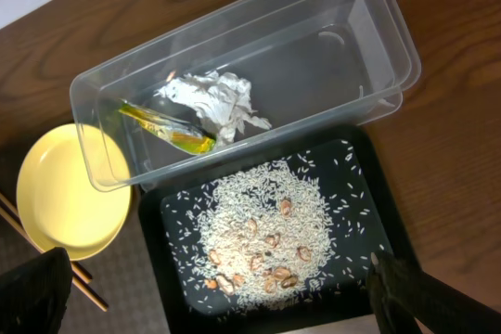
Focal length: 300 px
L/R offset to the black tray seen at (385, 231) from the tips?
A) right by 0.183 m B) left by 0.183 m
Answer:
A
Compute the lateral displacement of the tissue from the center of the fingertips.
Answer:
left by 0.004 m
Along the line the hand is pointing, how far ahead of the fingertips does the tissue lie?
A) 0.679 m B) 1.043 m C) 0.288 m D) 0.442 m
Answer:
C
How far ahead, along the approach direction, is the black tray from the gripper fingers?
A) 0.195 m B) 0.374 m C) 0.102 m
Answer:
A
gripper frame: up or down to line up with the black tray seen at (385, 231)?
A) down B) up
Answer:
A
